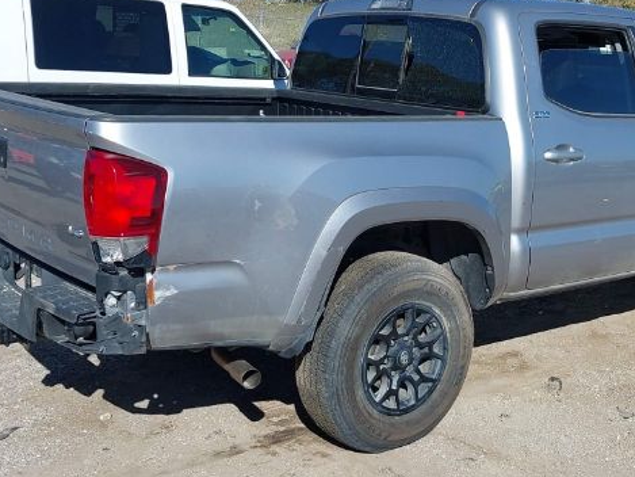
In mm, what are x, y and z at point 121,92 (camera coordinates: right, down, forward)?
(-1061, -791, 5077)

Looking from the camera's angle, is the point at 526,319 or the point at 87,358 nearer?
the point at 87,358

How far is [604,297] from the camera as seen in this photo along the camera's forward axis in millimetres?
6561

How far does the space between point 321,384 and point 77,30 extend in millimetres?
4802

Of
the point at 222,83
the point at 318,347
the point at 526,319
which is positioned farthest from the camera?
the point at 222,83

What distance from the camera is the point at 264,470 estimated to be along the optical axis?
3.91m

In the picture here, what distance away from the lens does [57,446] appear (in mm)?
4119

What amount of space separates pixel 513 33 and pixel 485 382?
73.0 inches

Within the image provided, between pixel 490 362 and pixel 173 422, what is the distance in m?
1.87

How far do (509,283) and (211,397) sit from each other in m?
1.59

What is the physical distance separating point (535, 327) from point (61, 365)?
290cm

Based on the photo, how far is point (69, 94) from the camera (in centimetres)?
492

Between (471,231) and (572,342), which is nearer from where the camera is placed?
(471,231)

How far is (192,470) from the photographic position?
391 cm

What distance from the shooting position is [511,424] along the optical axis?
4401 mm

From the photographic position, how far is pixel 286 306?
11.7 ft

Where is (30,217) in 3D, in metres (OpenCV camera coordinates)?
(-1.14, -0.08, 3.75)

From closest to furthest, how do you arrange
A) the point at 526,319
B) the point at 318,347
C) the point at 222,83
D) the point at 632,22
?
the point at 318,347 → the point at 632,22 → the point at 526,319 → the point at 222,83

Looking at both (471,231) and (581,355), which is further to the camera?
(581,355)

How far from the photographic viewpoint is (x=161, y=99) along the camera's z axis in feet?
17.3

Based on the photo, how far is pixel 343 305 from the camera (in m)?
3.77

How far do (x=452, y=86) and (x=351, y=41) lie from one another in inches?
36.9

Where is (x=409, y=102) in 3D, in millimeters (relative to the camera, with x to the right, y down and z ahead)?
(478, -706, 4734)
